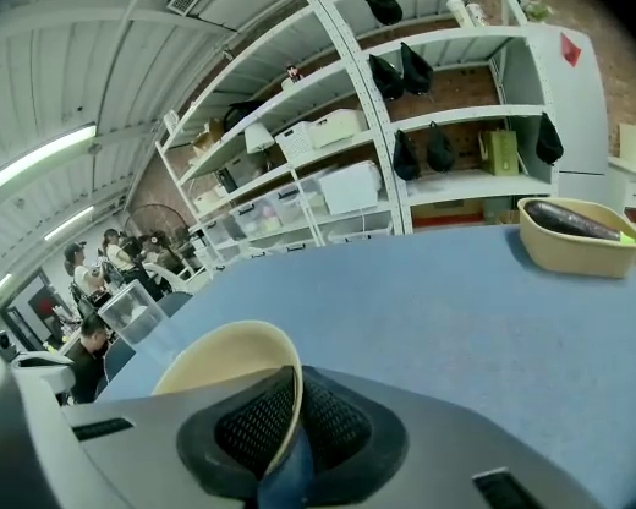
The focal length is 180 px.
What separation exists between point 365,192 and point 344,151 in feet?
2.47

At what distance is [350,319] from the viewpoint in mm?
188

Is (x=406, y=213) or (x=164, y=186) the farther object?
(x=164, y=186)

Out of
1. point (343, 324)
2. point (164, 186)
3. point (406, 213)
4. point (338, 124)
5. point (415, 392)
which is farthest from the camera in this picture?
point (164, 186)

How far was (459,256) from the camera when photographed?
0.21 meters

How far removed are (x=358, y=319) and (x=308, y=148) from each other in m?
1.28

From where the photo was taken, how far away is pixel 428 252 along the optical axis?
0.798 ft

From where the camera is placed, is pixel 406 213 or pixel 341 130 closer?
pixel 341 130

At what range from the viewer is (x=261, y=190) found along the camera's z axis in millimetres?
1960

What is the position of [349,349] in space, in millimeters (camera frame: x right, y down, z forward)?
(30, 86, 156)

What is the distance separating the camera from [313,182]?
116.7cm

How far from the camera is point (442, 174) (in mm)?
1253

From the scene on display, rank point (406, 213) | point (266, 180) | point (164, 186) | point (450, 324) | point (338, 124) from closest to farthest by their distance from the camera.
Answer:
point (450, 324)
point (338, 124)
point (406, 213)
point (266, 180)
point (164, 186)

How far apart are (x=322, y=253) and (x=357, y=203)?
2.770 ft

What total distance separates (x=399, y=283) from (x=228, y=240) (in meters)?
1.99

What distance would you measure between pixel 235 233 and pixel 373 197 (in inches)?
53.04

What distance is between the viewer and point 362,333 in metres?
0.17

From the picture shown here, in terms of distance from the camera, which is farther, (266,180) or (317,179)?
(266,180)

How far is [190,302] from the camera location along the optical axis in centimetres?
37.1

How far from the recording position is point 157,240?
185.8 centimetres

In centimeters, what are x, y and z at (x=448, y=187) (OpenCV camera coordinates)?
(78.0, -41.0, 99.3)

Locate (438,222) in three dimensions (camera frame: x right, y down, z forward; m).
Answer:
(0.975, -0.278, 1.392)

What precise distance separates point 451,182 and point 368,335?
4.274 feet
